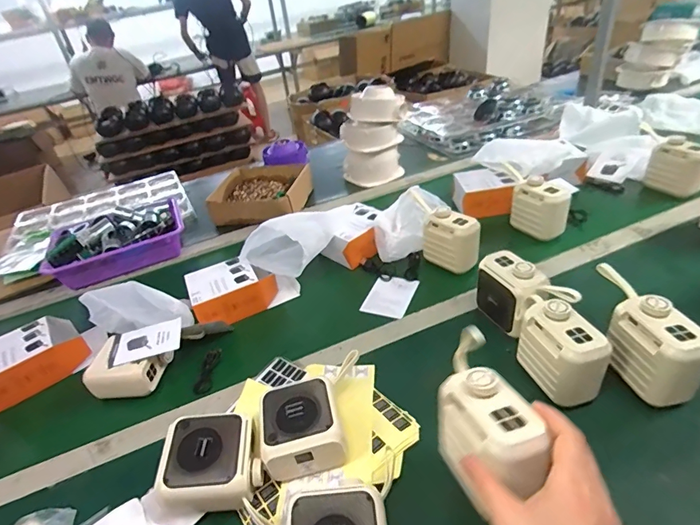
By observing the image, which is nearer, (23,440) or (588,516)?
(588,516)

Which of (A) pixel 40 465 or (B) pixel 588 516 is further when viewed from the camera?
(A) pixel 40 465

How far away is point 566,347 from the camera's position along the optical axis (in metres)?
0.450

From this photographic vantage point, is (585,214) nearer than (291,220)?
No

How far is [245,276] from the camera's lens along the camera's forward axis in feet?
2.239

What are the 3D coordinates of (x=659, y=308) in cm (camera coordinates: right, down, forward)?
(32.9, 4.9, 46.7)

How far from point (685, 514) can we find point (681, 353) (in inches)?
5.68

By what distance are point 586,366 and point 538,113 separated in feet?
3.279

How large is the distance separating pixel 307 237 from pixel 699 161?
0.729 m

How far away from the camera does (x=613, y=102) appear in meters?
1.265

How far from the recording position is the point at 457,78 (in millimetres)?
2533

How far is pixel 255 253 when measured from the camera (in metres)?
0.742

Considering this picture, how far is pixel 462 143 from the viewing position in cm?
116.0

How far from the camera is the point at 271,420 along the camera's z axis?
1.456 feet

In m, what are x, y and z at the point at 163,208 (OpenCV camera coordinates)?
(-0.425, -0.122, 0.911)

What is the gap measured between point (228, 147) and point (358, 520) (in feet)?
8.089

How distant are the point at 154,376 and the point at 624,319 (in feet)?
1.985

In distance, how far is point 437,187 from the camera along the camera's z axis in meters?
1.003

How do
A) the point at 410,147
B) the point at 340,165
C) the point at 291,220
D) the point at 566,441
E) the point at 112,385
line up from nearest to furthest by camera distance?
the point at 566,441
the point at 112,385
the point at 291,220
the point at 340,165
the point at 410,147

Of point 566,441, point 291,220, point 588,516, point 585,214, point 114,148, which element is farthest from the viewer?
point 114,148

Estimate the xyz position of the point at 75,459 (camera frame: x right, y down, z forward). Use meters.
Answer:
(-0.344, 0.247, 0.497)

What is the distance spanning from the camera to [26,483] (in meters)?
0.475

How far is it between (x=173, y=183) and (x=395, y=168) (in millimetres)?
671
